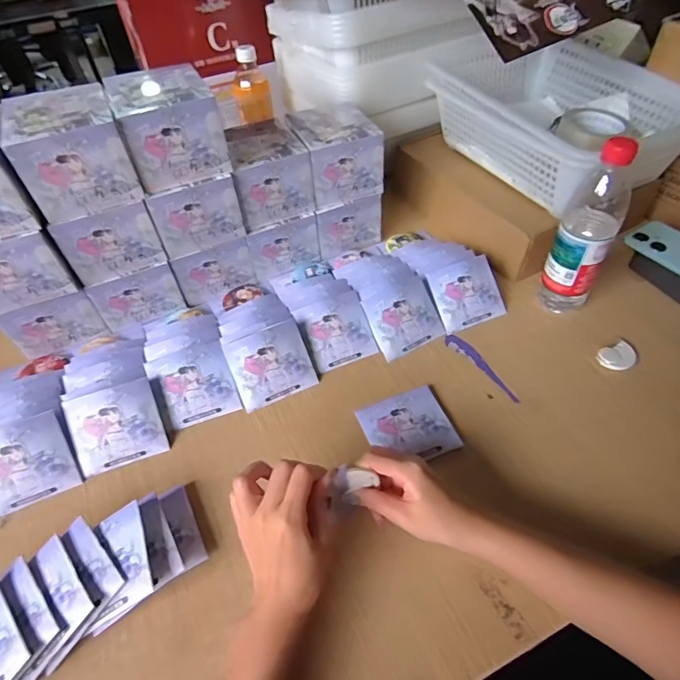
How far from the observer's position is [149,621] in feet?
1.332

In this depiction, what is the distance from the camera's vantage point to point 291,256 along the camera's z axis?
681mm

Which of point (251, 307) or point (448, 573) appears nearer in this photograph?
point (448, 573)

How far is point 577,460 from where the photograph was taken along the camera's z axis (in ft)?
1.569

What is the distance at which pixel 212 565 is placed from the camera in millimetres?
436

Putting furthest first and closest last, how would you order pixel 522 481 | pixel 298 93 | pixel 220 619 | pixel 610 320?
1. pixel 298 93
2. pixel 610 320
3. pixel 522 481
4. pixel 220 619

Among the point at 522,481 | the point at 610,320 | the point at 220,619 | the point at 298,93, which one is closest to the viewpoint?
the point at 220,619

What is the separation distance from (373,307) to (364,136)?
22.7cm

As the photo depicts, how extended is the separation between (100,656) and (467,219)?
2.246ft

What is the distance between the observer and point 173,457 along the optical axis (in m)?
0.513

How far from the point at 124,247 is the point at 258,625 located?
1.433 feet

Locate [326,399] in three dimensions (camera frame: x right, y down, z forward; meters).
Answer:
(-0.016, 0.072, 0.549)

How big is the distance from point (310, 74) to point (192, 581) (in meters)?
0.717

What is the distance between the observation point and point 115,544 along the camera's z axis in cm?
42.0

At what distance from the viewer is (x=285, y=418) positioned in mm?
537

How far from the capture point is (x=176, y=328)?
0.597 metres

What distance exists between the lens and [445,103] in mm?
706

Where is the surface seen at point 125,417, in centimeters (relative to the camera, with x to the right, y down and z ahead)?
(-23.6, 8.6, 50.3)

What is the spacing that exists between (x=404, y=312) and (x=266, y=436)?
9.08 inches

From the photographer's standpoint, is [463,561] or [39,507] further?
[39,507]

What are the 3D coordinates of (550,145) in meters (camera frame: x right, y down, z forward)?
(0.255, -0.236, 0.555)

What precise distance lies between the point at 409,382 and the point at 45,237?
0.447 m

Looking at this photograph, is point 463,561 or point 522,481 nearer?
point 463,561
